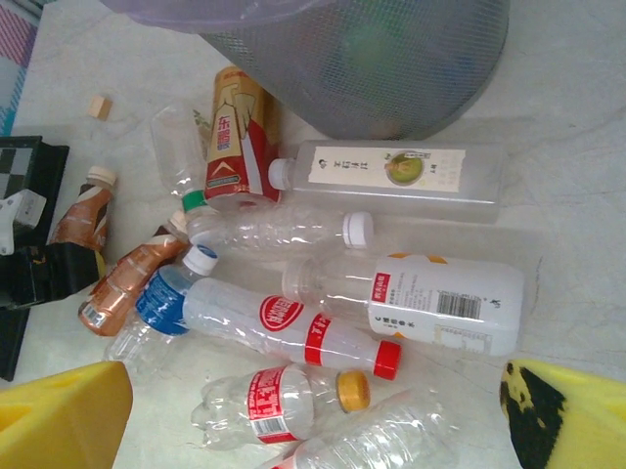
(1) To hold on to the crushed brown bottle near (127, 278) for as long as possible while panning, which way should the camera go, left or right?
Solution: left
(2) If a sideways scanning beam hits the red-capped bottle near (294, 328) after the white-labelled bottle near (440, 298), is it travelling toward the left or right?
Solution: left
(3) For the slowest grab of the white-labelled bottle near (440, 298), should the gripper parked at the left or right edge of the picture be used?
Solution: left
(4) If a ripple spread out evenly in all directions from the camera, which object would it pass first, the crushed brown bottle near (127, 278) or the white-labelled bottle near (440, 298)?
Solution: the white-labelled bottle
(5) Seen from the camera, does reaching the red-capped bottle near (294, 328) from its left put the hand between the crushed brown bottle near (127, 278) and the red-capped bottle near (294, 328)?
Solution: yes
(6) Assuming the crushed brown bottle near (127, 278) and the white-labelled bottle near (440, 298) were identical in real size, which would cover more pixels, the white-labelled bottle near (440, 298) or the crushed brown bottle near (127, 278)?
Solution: the white-labelled bottle
